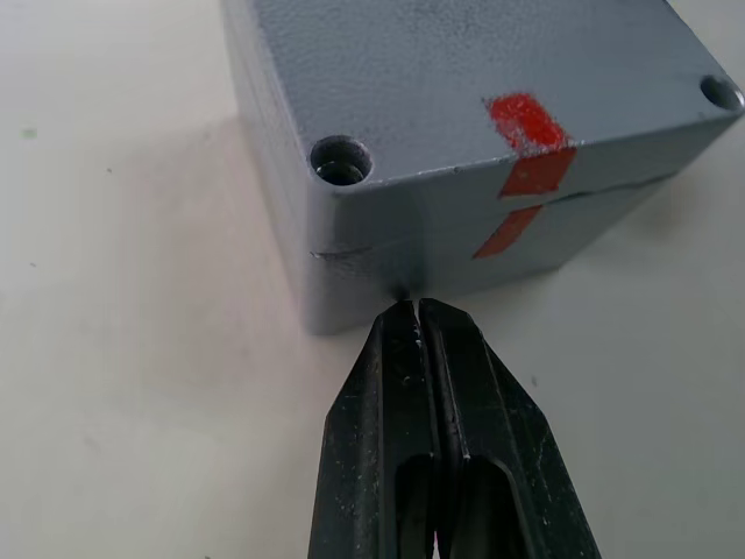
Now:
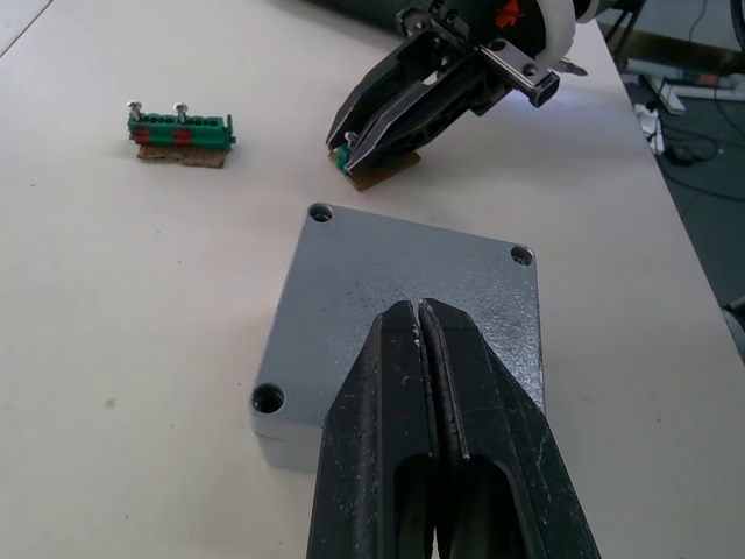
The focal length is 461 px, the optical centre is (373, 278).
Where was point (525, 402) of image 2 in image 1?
on the gripper
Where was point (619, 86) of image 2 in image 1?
out of view
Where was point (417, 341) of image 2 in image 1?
on the gripper
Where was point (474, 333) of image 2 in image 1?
on the gripper
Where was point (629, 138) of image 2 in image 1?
out of view
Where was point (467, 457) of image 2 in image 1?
on the gripper
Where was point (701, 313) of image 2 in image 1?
out of view
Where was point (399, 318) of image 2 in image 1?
on the gripper
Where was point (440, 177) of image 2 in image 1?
out of view
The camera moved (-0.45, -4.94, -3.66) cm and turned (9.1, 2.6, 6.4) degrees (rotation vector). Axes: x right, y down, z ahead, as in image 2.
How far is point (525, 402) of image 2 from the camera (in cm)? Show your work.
Same point in image 1: it moves with the camera, so can't triangulate
Depth by eye: about 6.6 cm
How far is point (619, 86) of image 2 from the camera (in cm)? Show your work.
Same point in image 1: out of view, so can't triangulate
Depth by eye: about 34.3 cm
